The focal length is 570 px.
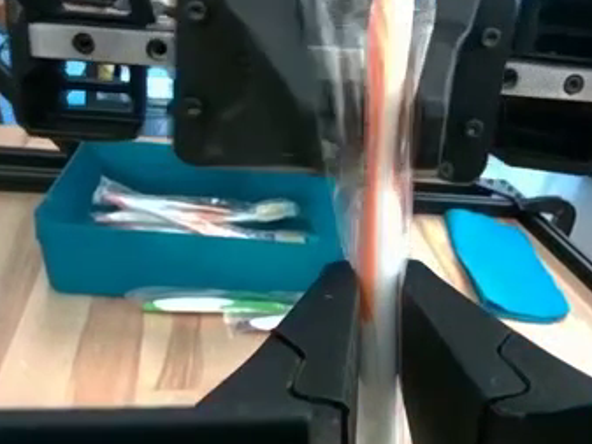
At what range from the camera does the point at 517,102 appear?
0.178 m

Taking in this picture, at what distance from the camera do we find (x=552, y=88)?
16.2 cm

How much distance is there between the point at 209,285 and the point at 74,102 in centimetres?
30.5

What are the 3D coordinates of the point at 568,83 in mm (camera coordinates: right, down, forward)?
(80, -41, 162)

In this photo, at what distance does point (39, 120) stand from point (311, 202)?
0.454m

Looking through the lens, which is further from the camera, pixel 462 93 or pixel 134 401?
pixel 134 401

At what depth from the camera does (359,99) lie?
10.4 centimetres

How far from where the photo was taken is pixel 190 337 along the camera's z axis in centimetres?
44.2

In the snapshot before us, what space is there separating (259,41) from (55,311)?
0.373 metres

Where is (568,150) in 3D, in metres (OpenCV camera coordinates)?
(0.088, -0.023, 0.179)

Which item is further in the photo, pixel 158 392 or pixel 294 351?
pixel 158 392

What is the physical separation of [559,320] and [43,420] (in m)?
0.564

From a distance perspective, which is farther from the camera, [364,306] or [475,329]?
[364,306]

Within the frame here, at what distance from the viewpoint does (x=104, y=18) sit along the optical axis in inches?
6.48

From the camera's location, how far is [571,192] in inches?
125.67

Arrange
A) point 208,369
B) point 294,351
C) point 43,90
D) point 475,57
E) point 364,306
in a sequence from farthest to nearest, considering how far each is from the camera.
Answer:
point 208,369 > point 43,90 > point 475,57 > point 364,306 > point 294,351

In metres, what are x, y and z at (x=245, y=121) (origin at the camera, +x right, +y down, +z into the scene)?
(-0.013, -0.026, 0.146)

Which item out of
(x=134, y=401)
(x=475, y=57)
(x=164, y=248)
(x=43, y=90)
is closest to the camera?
(x=475, y=57)

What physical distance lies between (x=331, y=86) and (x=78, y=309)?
39.7cm

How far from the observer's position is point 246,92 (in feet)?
0.468

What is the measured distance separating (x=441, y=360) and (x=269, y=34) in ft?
0.294

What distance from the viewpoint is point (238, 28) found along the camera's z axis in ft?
0.445

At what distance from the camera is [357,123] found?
0.105 meters
